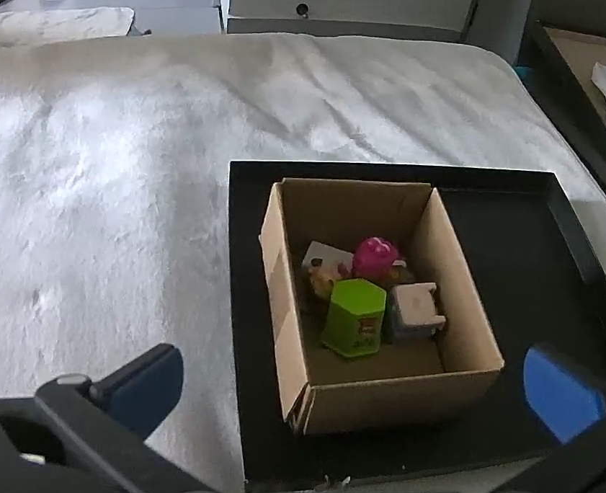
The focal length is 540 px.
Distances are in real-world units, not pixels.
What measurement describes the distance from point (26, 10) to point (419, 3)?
155.8cm

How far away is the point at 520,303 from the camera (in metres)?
0.537

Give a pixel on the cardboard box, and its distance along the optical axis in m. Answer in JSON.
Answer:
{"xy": [387, 390], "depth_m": 0.359}

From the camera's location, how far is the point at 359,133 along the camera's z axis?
2.352 ft

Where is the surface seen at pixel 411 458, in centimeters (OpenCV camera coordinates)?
(8.6, 17.5, 41.1)

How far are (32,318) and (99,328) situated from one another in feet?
0.229

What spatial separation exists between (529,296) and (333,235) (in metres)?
0.226

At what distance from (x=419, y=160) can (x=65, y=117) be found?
0.483 m

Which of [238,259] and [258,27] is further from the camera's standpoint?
[258,27]

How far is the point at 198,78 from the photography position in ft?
2.464

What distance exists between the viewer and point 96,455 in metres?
0.073

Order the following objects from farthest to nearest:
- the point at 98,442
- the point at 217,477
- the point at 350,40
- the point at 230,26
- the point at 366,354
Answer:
the point at 230,26 > the point at 350,40 > the point at 366,354 > the point at 217,477 > the point at 98,442

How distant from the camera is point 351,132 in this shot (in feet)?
2.345

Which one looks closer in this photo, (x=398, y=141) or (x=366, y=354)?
(x=366, y=354)

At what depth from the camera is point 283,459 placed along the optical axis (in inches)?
15.64

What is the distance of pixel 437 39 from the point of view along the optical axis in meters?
1.936

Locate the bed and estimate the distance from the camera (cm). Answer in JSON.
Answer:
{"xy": [37, 188], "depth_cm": 57.0}

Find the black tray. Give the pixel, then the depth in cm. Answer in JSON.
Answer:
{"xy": [535, 246], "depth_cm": 59.5}

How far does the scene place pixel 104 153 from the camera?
2.035ft

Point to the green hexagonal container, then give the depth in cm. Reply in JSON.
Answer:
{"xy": [354, 318], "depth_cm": 43.3}

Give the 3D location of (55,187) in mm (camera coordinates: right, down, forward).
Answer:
(-289, -64, 574)

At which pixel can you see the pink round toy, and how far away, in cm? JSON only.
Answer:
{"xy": [374, 254], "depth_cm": 46.4}

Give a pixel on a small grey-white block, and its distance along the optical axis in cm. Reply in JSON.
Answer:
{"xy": [413, 311], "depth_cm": 45.5}
